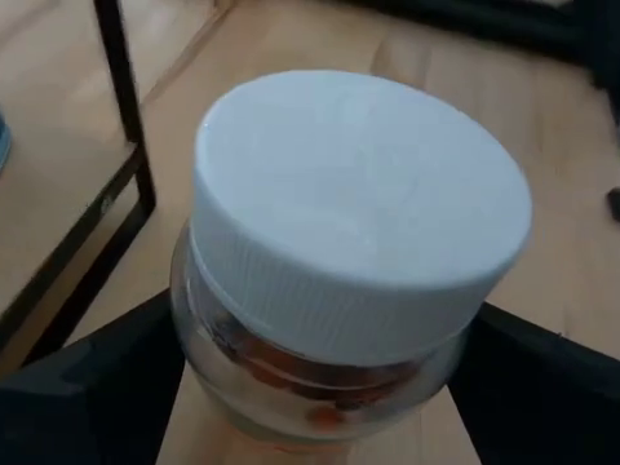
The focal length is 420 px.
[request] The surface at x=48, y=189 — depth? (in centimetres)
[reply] about 16.8 centimetres
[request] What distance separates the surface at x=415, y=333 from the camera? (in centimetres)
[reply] about 6.2 centimetres
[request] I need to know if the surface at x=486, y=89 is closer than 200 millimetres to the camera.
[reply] no
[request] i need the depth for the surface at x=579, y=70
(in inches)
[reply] about 15.5 inches
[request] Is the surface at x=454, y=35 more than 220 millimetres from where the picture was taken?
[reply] yes
